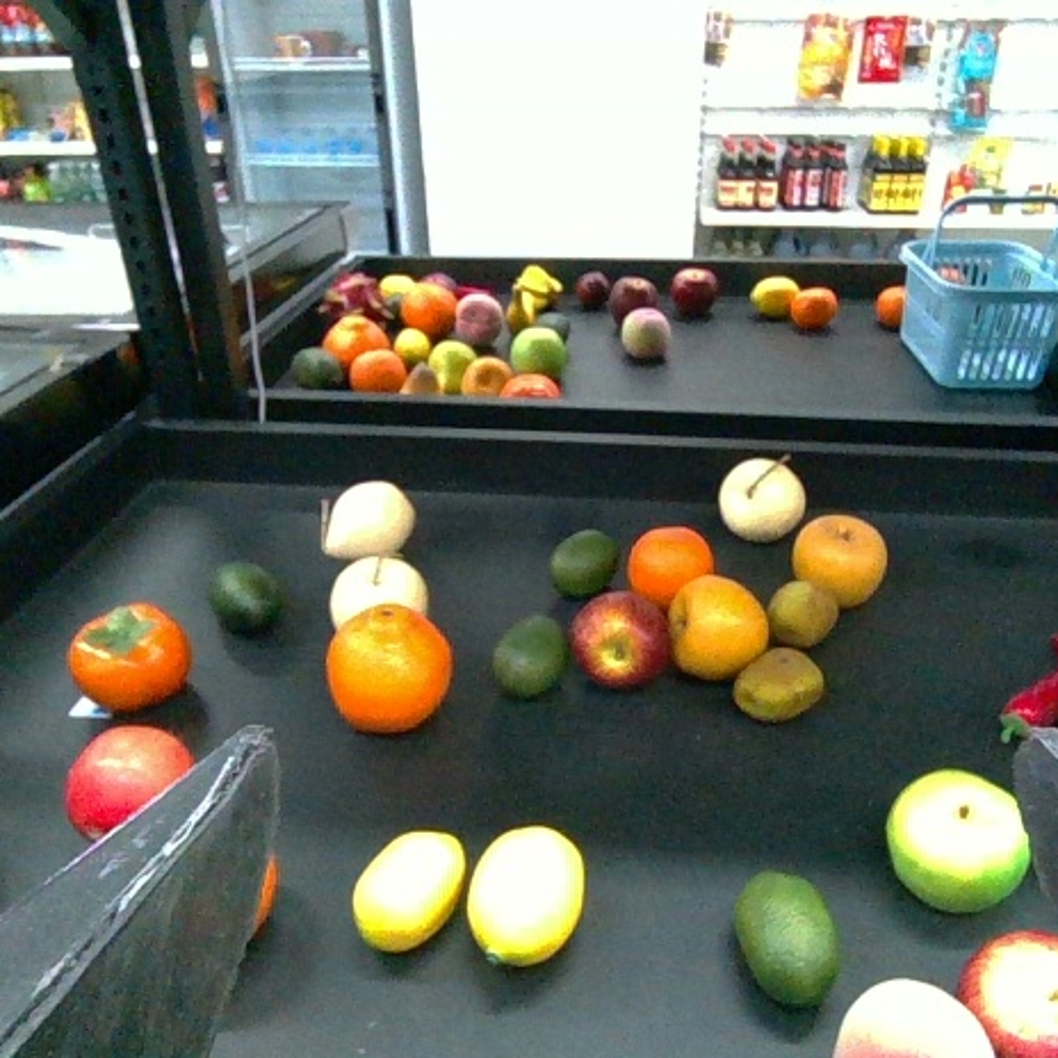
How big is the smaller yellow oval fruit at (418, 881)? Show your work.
Physical span ~ 8.2 cm
Edge pixels: (361, 938), (460, 840)
Span in pixels = sqrt((460 - 361)**2 + (938 - 840)**2) = 139 px
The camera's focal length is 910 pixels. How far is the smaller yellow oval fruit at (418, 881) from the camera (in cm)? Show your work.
Distance from the camera = focal length * physical span / span in pixels = 910 * 8.2 / 139 = 53.7 cm
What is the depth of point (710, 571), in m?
0.841
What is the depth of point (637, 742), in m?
0.706
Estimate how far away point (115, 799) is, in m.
0.578
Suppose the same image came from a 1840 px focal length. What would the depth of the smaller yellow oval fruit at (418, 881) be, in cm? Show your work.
Distance from the camera = focal length * physical span / span in pixels = 1840 * 8.2 / 139 = 108.5 cm
